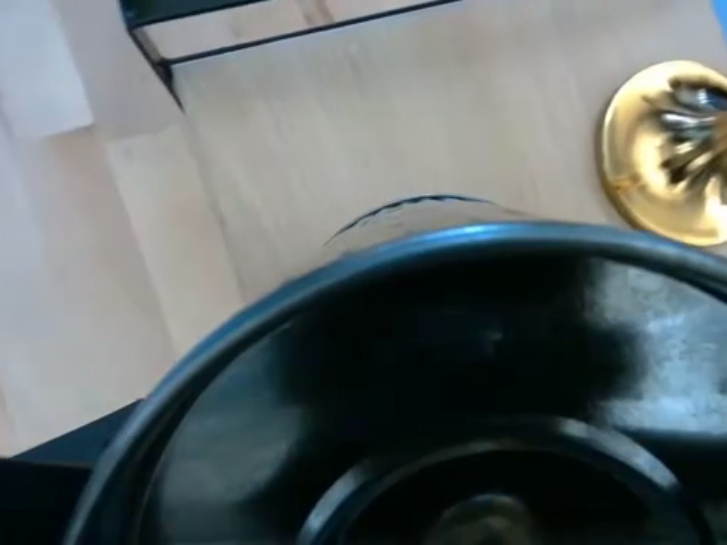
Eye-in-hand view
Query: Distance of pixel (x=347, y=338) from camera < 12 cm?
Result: yes
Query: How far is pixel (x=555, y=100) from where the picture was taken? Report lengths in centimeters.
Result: approx. 16.8 cm
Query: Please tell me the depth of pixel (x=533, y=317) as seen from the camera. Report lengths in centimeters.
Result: approx. 5.9 cm
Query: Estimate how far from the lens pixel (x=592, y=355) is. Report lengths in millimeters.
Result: approx. 60 mm
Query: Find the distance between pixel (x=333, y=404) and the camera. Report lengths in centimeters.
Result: approx. 6.3 cm
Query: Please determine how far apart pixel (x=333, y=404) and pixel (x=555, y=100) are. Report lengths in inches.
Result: approx. 5.8 in
